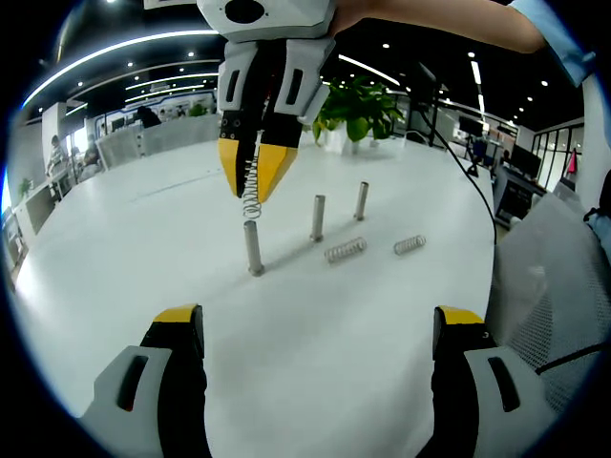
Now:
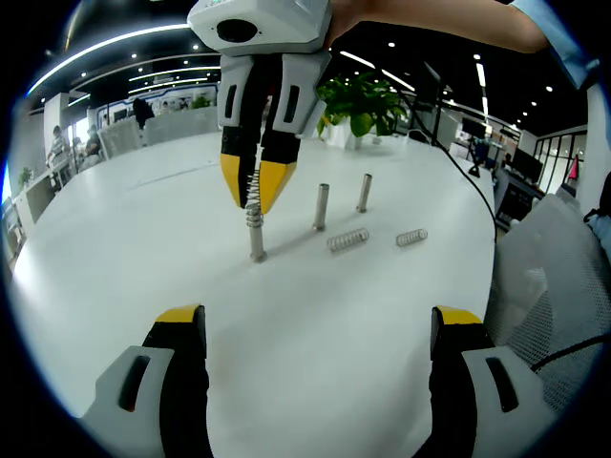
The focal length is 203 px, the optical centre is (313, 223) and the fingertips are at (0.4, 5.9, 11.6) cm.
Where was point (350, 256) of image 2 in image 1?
[348, 267]
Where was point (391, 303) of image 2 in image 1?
[389, 312]
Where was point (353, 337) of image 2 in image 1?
[352, 346]
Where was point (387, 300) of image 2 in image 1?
[385, 309]
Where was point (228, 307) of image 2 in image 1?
[227, 320]
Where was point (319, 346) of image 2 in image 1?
[318, 356]
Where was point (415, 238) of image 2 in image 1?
[413, 244]
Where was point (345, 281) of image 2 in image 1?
[342, 291]
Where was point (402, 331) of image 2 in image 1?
[400, 339]
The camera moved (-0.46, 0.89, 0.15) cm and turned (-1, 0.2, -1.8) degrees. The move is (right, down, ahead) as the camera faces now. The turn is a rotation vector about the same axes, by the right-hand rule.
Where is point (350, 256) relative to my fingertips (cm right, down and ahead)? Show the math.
Match in image 1: (348, 267)
Lens distortion: small
Corrected for the turn = (348, 267) rotated by (1, -0.2, 1.8) degrees = (346, 264)
Shift in y = 264 − 256 = 8 px, too small to triangulate
Depth by eye ≈ 21.9 cm
Right of the camera ≈ 4.1 cm
Down from the camera ≈ 3.7 cm
From the fingertips = (right, down, depth) − fingertips = (4.1, 3.7, 21.9) − (0.4, 5.9, 11.6) = (3.7, -2.2, 10.3) cm
Between the fingers? no
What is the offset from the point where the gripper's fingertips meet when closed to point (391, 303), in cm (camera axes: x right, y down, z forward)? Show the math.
Match in image 1: (389, 312)
Lens distortion: too large to triangulate
Depth by eye ≈ 16.6 cm
Right of the camera ≈ 7.2 cm
Down from the camera ≈ 7.5 cm
From the fingertips = (right, down, depth) − fingertips = (7.2, 7.5, 16.6) − (0.4, 5.9, 11.6) = (6.8, 1.6, 5.0) cm
Between the fingers? no
